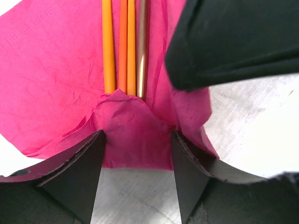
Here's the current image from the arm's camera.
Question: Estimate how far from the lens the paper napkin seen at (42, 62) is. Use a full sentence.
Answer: The paper napkin seen at (42, 62) is at a depth of 14.9 centimeters.

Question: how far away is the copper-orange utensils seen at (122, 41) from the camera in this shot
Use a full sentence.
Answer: The copper-orange utensils seen at (122, 41) lies at roughly 15.1 centimeters from the camera.

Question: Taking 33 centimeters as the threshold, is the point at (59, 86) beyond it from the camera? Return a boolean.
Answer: False

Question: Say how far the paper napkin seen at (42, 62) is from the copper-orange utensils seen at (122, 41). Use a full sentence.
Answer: The actual distance between the paper napkin seen at (42, 62) and the copper-orange utensils seen at (122, 41) is close to 6.1 centimeters.

